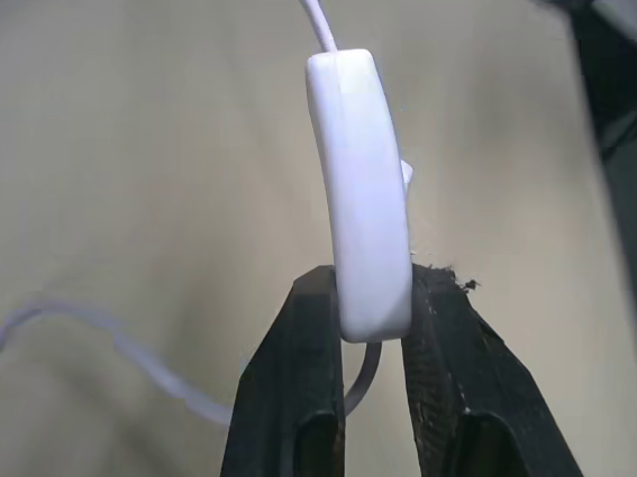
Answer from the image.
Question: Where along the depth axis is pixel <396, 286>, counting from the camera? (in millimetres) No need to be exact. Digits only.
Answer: 80

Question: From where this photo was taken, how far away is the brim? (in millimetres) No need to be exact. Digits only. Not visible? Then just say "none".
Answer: none

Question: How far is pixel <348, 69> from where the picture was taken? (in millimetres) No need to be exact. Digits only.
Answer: 84

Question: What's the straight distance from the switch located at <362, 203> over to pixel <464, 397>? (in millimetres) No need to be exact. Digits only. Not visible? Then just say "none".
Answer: 37

